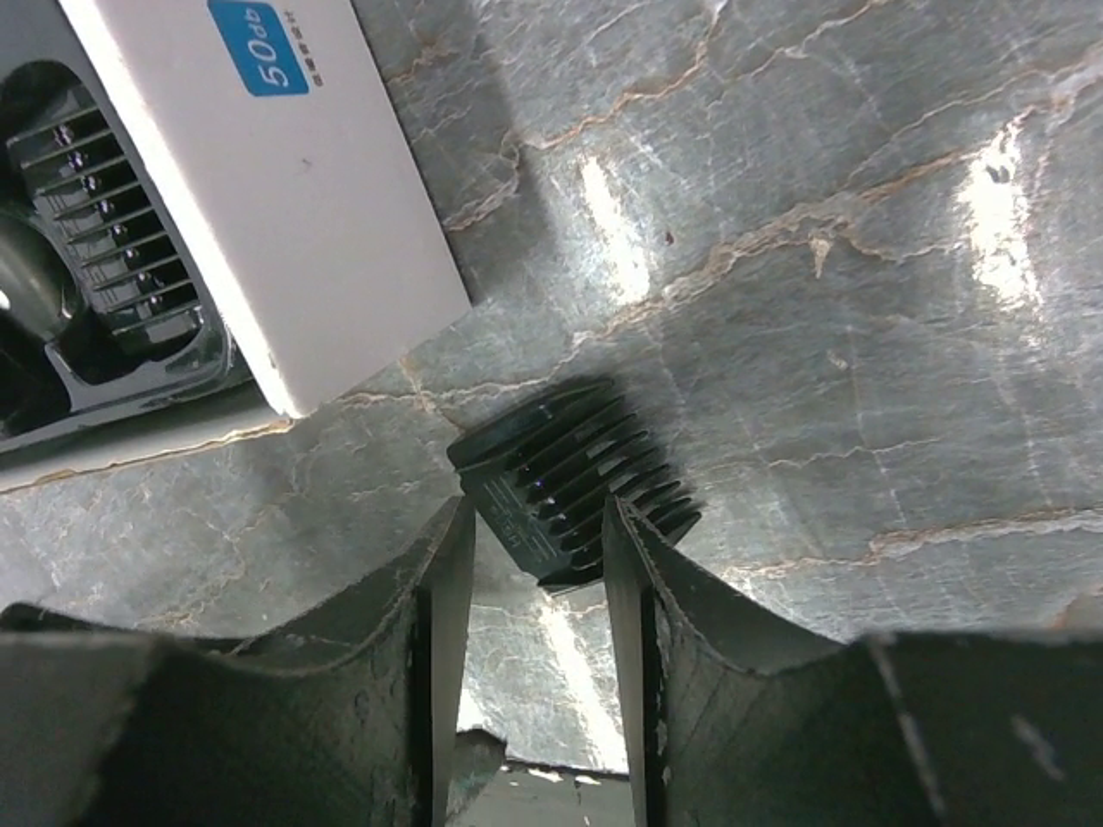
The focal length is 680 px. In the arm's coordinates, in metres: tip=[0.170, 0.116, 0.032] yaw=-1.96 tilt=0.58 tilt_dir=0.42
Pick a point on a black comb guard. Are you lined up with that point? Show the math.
Black comb guard: at (542, 469)
Spot straight below the gripper: (545, 501)
Error right in the image ≈ -0.002 m
Error up in the image ≈ 0.007 m
Image right, in the arm's axes = (cos(yaw), sin(yaw)) = (cos(-1.96), sin(-1.96)) = (-0.379, -0.925)
Image up, in the arm's axes = (-sin(yaw), cos(yaw)) = (0.925, -0.379)
Move = error right × image right + error up × image up = -0.002 × (-0.379, -0.925) + 0.007 × (0.925, -0.379) = (0.007, -0.001) m
New position = tip + move = (0.170, 0.116) + (0.007, -0.001) = (0.177, 0.115) m
Distance to move = √(0.007² + (-0.001)²) = 0.007 m
Lined up (within 0.02 m)? 0.007 < 0.02, so yes
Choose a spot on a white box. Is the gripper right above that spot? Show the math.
White box: at (288, 181)
Spot straight below the gripper: (545, 501)
Error right in the image ≈ -0.038 m
Error up in the image ≈ 0.070 m
Image right, in the arm's axes = (cos(yaw), sin(yaw)) = (cos(-1.96), sin(-1.96)) = (-0.379, -0.925)
Image up, in the arm's axes = (-sin(yaw), cos(yaw)) = (0.925, -0.379)
Move = error right × image right + error up × image up = -0.038 × (-0.379, -0.925) + 0.070 × (0.925, -0.379) = (0.079, 0.009) m
New position = tip + move = (0.170, 0.116) + (0.079, 0.009) = (0.249, 0.125) m
Distance to move = √(0.079² + 0.009²) = 0.080 m
Lined up (within 0.02 m)? 0.080 ≥ 0.02, so no
